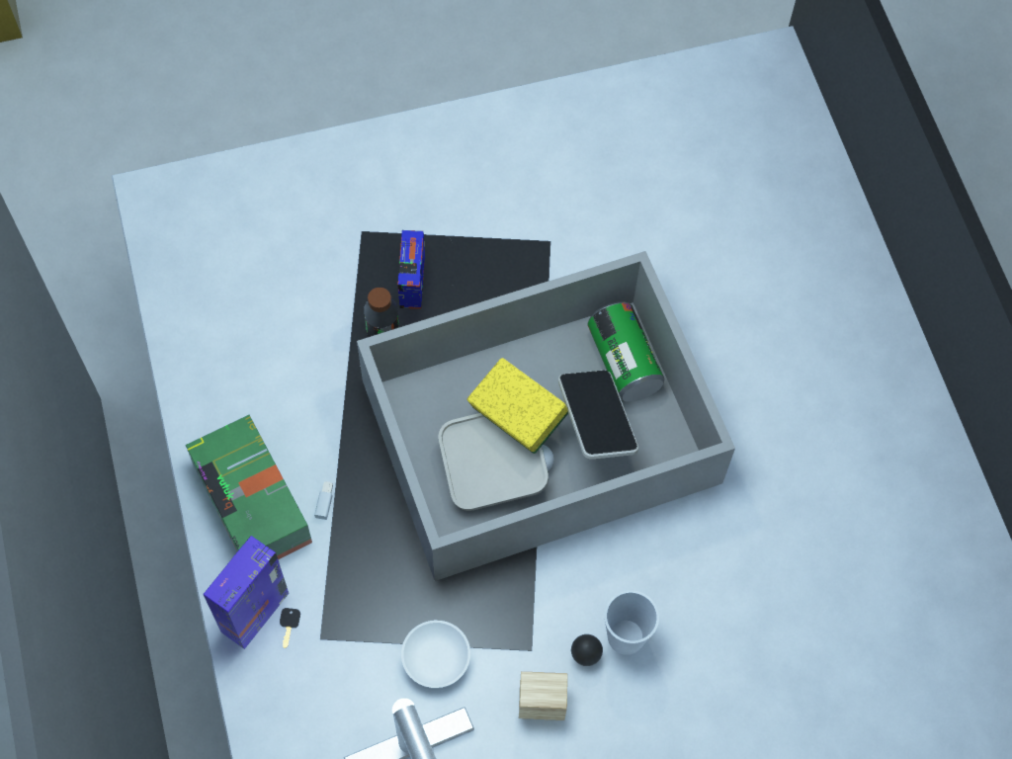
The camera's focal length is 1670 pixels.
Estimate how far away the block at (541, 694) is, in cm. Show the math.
Physical span ~ 5.7 cm
Opposite edges: (519, 694), (566, 696)
Span in pixels = sqrt((566 - 519)**2 + (696 - 694)**2) = 47 px
Distance = focal length * physical span / span in pixels = 1670 * 5.7 / 47 = 202.5 cm
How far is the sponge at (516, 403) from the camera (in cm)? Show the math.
Physical span ~ 11.7 cm
Opposite edges: (483, 378), (552, 431)
Span in pixels = sqrt((552 - 483)**2 + (431 - 378)**2) = 87 px
Distance = focal length * physical span / span in pixels = 1670 * 11.7 / 87 = 224.6 cm
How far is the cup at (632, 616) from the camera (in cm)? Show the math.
Physical span ~ 7.7 cm
Opposite edges: (632, 590), (632, 653)
Span in pixels = 653 - 590 = 63 px
Distance = focal length * physical span / span in pixels = 1670 * 7.7 / 63 = 204.1 cm
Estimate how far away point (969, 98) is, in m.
3.317
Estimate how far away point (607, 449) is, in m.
2.091
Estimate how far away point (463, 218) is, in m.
2.369
